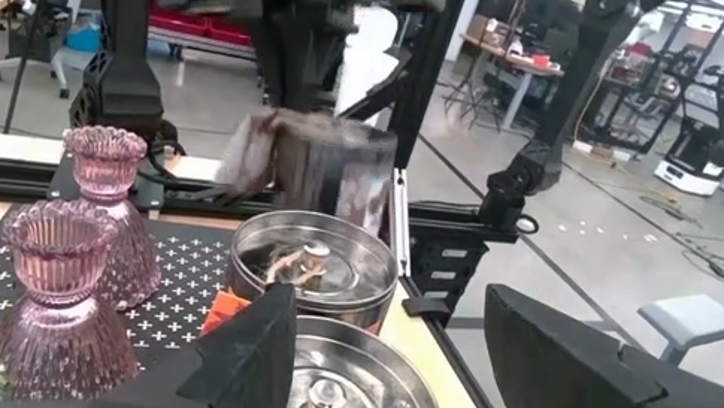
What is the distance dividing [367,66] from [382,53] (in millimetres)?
218

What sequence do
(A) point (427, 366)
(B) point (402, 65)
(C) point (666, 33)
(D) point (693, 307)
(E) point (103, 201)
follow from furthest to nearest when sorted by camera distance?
(C) point (666, 33)
(D) point (693, 307)
(B) point (402, 65)
(A) point (427, 366)
(E) point (103, 201)

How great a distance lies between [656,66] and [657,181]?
1188 mm

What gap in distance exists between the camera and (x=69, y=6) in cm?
266.2

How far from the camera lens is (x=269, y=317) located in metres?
0.084

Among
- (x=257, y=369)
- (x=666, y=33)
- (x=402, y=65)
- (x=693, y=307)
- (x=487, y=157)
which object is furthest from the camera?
(x=666, y=33)

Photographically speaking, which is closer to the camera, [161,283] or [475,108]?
[161,283]

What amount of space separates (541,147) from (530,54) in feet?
13.971

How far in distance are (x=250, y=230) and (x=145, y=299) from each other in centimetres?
11.4

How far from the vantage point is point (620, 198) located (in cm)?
419.6

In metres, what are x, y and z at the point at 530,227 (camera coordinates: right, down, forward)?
(0.292, 0.042, 0.843)

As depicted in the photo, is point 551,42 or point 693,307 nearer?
point 693,307

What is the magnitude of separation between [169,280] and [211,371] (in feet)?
0.861

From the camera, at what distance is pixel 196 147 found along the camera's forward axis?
2.780 meters

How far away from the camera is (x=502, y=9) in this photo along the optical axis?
15.127 feet

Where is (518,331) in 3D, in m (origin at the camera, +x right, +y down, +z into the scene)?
(0.029, 0.023, 0.088)

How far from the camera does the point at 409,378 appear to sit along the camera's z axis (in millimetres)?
163

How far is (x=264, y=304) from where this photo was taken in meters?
0.093

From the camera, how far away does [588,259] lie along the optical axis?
2.865 meters

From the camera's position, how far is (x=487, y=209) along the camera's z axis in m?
0.827

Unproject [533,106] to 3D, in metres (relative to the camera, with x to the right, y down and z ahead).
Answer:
(1.646, -0.927, 4.713)

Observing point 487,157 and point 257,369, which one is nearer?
point 257,369

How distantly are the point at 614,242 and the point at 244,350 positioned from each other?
3.591 metres
